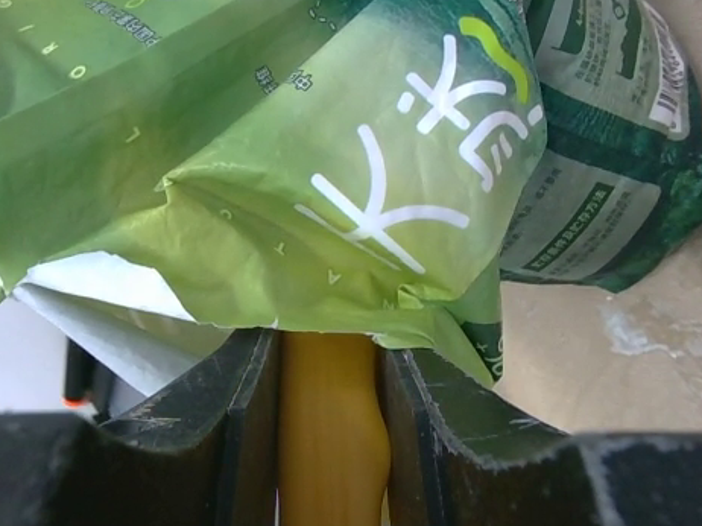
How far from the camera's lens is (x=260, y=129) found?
10.2 cm

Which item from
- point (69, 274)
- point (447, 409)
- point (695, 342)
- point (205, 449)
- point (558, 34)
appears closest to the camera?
point (205, 449)

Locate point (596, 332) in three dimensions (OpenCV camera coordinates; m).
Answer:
(0.097, 0.027, 0.239)

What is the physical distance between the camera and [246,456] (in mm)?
77

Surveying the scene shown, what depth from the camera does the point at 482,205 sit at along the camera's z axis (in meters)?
0.111

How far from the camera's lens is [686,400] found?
214 millimetres

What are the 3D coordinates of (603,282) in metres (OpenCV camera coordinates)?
(0.092, 0.007, 0.220)

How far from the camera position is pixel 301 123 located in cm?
10.3

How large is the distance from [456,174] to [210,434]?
64mm

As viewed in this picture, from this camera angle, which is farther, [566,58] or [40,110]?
[566,58]

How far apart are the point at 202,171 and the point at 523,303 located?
0.197 metres

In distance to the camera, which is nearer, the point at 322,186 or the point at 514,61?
the point at 322,186

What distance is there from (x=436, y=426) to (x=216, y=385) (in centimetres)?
3.5

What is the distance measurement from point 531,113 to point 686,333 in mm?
129

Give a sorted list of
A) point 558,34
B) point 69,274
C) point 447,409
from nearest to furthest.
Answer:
point 447,409
point 69,274
point 558,34

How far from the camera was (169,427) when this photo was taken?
0.074 m

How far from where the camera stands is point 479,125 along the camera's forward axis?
0.113 metres

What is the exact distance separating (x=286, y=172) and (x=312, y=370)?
3.7cm

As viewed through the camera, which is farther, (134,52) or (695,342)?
(695,342)

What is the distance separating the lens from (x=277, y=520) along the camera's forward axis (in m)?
0.108

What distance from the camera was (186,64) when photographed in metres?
0.120

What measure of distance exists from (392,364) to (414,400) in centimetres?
1.9

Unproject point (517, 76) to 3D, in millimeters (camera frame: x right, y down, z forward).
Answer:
(34, -39, 123)
